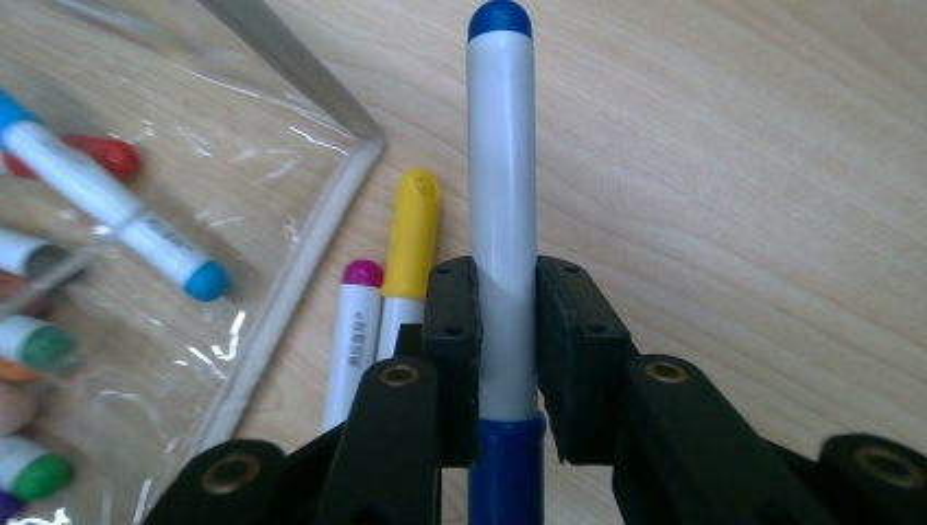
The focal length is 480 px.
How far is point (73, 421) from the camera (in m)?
0.18
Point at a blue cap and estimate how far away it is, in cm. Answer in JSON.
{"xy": [206, 283], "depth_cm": 16.3}
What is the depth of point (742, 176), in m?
0.17
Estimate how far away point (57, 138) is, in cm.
16.9
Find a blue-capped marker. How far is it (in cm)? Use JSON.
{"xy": [506, 475], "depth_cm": 9.4}
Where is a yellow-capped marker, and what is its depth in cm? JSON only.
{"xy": [416, 208], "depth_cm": 16.5}
